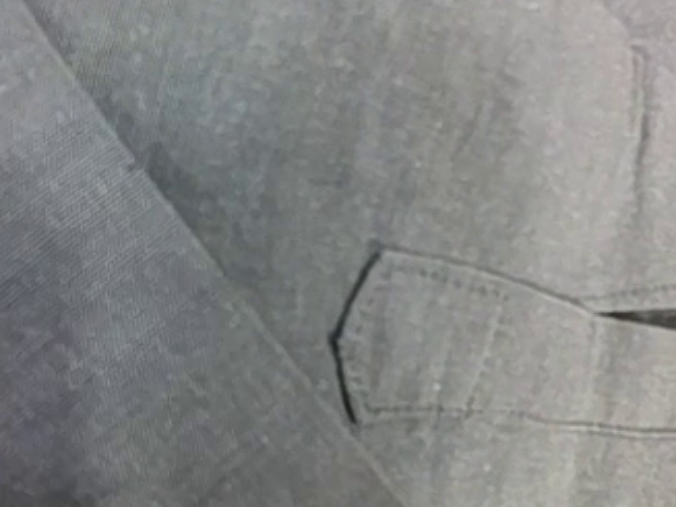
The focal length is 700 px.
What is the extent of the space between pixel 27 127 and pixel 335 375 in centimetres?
6.3

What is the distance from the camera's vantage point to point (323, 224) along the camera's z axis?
0.362 ft

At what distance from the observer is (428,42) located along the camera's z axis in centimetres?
10.7

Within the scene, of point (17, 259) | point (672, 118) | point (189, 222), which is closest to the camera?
point (17, 259)

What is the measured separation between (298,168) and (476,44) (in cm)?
3.7

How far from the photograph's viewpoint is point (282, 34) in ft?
0.317

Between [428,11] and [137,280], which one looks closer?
[137,280]

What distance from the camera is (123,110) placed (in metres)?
0.088

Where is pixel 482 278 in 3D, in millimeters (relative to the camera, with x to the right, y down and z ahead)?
(26, 4, 123)

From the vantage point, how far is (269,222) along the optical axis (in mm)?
105

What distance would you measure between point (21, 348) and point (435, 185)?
7.1 cm

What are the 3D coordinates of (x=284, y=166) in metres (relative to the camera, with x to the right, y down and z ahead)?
(-0.008, -0.013, 0.104)

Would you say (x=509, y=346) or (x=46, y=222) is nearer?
(x=46, y=222)

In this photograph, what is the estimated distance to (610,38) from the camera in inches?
5.17

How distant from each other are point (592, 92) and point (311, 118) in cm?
6.2

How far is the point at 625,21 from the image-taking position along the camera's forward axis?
5.50 inches

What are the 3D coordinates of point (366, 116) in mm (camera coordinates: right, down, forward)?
(4, -21, 108)

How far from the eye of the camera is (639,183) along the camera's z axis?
13.9cm

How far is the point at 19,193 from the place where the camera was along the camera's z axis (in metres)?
0.074

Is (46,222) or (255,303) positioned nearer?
(46,222)

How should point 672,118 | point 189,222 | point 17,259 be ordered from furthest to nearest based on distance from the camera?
point 672,118 > point 189,222 > point 17,259

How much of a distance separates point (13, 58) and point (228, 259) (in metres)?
0.043

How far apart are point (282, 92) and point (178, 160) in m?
0.018
